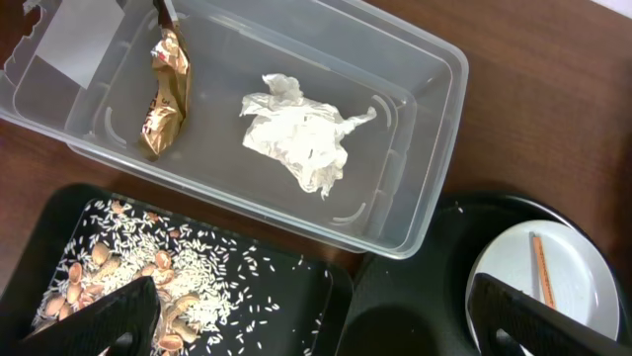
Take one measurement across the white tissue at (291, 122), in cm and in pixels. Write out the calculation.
Actual size ≈ 11.2 cm
Opposite edges: (244, 97), (347, 153)
Size in pixels = √((347 - 244)² + (153 - 97)²) = 117 px
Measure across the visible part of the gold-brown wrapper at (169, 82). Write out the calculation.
Actual size ≈ 12.6 cm
Opposite edges: (160, 154), (177, 24)
Size in pixels = √((177 - 160)² + (154 - 24)²) = 131 px
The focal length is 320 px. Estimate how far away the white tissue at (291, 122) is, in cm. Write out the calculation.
Depth = focal length · actual size / size in pixels = 320 · 11.2 / 117 = 30.6 cm
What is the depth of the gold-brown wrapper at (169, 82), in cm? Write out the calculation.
Depth = focal length · actual size / size in pixels = 320 · 12.6 / 131 = 30.8 cm
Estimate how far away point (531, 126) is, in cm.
40.6
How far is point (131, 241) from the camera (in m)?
0.303
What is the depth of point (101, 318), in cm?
7.1
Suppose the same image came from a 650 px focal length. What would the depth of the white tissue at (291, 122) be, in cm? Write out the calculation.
Depth = focal length · actual size / size in pixels = 650 · 11.2 / 117 = 62.2 cm
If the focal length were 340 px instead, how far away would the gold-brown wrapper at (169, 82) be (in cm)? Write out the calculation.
Depth = focal length · actual size / size in pixels = 340 · 12.6 / 131 = 32.7 cm
